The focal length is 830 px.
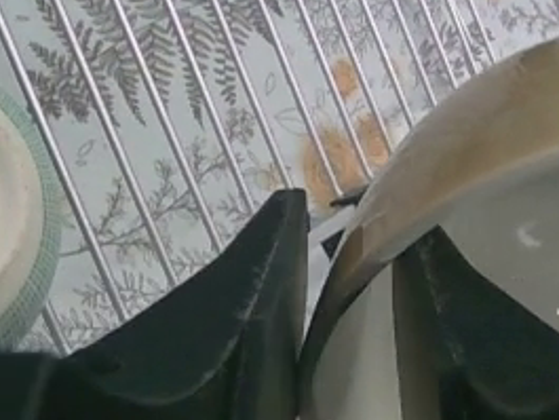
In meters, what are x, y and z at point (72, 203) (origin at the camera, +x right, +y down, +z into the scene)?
(-0.079, -0.003, 0.327)

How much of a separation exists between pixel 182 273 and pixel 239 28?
0.12 m

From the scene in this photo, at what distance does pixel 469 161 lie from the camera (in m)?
0.11

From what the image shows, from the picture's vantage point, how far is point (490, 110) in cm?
11.7

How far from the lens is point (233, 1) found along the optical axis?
0.40 m

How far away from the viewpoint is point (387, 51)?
0.47 m

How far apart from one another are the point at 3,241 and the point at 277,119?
8.83 inches

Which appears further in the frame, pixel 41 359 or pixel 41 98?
pixel 41 98

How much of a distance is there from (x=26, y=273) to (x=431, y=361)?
160mm

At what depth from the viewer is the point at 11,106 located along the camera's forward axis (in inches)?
9.07

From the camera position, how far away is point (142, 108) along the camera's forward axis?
1.168ft

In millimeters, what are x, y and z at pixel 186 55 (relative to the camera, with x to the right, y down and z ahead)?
(-41, -70, 373)

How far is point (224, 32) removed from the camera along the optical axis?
0.39 meters

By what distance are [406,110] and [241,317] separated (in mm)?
395

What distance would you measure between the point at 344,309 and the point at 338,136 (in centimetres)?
31.7

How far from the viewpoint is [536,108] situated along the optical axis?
0.11 m

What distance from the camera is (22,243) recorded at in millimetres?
204

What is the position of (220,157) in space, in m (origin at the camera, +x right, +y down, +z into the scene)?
(-0.026, -0.025, 0.380)
